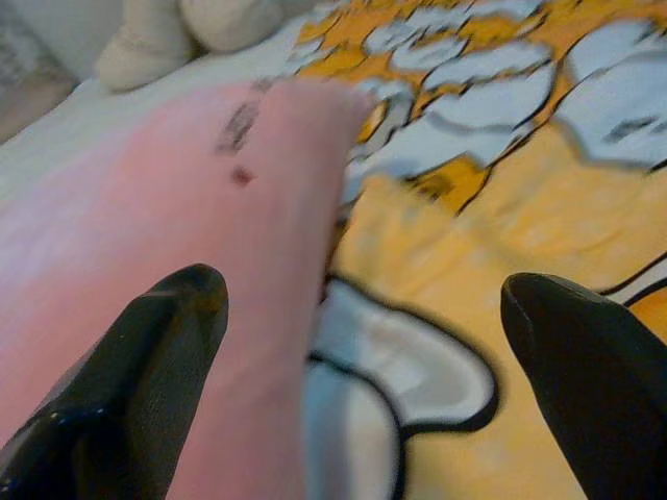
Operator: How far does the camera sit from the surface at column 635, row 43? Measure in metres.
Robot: 0.40 m
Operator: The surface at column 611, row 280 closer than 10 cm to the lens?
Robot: no
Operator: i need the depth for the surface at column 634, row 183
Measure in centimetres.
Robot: 26 cm
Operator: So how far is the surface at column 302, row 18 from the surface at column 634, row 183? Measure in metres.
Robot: 0.92 m
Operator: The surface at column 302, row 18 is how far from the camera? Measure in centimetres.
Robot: 99 cm
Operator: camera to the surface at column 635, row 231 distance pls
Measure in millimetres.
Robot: 236 mm
